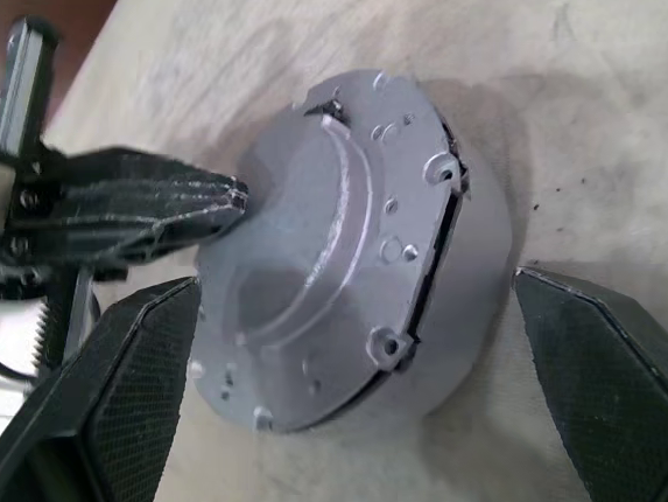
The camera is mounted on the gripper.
Input: Please report the distance between the lens and the point at [578, 150]. Reply in plain English.
Output: In this image, the depth of the point at [578, 150] is roughly 10.6 centimeters.
Input: From the point at [147, 328], how far is the point at [222, 9]? Reply in plain English.
Output: Straight-line distance, the point at [147, 328] to the point at [222, 9]: 26.5 centimeters.
Input: What's the as-the-crow-flies distance from the point at [578, 150] to the point at [624, 67]? Reply in plain English.
Output: Measured in 3D, the distance from the point at [578, 150] to the point at [624, 67] is 2.0 centimeters.
Input: i need the depth for the point at [624, 67]
Reply in plain English.
Output: The point at [624, 67] lies at roughly 10.4 centimeters from the camera.
Input: At what distance from the camera does the point at [500, 13] appear? Reply in plain English.
Output: The point at [500, 13] is at a depth of 13.4 centimeters.
